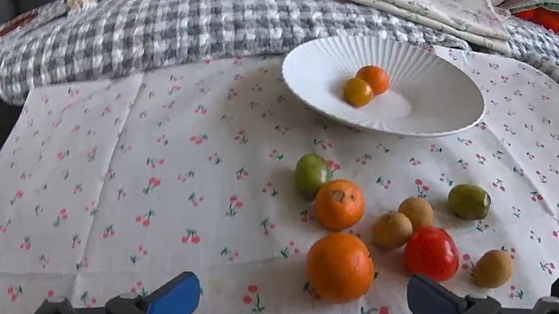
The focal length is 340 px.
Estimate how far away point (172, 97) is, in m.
0.35
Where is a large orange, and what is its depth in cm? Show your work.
Pixel: (339, 261)
Opposite edges: (328, 235), (350, 301)
Span in the image = √((350 - 328)² + (301 - 235)²) = 70 px
Actual span ≈ 4.0 cm
Distance = focal length × actual span / span in the image = 340 × 4.0 / 70 = 19.4 cm
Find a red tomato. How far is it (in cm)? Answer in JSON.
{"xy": [431, 251], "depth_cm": 19.4}
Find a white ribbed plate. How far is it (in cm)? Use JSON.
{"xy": [431, 98], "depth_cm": 33.9}
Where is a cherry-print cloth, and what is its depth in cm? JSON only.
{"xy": [116, 186], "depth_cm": 25.5}
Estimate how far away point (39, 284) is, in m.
0.18
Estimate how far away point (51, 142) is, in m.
0.29
